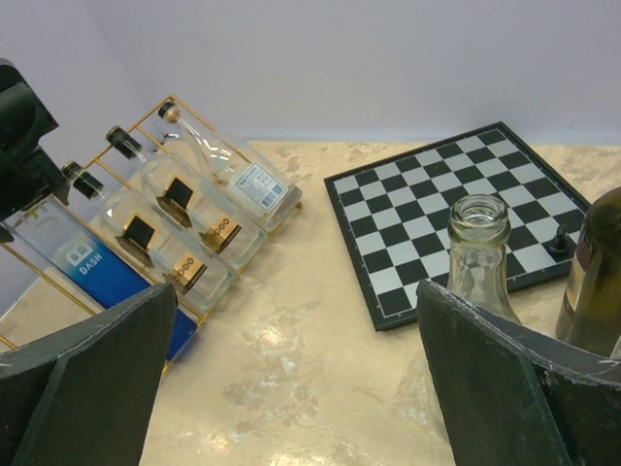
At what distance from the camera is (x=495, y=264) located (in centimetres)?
23.6

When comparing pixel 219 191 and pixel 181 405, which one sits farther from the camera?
pixel 219 191

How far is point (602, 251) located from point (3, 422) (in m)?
0.384

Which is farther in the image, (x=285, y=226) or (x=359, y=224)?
(x=285, y=226)

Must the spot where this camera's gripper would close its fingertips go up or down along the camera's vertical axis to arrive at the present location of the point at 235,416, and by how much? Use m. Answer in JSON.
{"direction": "down", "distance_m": 0.192}

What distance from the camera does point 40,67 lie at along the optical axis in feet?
2.680

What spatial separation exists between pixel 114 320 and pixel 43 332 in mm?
723

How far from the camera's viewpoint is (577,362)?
7.6cm

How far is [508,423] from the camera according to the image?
0.270 ft

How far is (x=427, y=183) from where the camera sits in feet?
2.171

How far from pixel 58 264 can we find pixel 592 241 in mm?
557

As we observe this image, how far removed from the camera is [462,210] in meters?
0.230

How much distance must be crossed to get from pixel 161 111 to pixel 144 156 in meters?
0.080

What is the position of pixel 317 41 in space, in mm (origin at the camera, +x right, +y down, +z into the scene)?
(12, -336, 741)

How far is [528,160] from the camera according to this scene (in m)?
0.639

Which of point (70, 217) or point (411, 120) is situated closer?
point (70, 217)

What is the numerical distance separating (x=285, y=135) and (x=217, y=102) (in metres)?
0.171

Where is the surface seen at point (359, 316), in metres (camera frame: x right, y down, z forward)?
(0.063, 0.109, 0.550)

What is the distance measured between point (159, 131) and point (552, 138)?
0.642 metres

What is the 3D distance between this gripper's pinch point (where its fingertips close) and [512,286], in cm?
43.2

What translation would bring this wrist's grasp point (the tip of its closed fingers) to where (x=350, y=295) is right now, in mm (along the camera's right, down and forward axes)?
(61, 57, 429)

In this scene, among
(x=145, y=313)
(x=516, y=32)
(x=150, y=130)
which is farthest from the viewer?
(x=150, y=130)

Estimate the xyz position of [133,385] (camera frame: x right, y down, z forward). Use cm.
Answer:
(-4.8, 4.1, 11.1)

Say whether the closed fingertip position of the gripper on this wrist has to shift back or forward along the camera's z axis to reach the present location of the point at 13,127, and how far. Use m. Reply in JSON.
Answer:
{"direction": "forward", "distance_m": 0.207}

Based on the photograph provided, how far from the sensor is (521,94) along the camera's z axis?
67.5 cm

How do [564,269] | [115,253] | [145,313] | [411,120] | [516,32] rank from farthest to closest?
[411,120] > [516,32] > [115,253] > [564,269] > [145,313]

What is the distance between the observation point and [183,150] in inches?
25.27
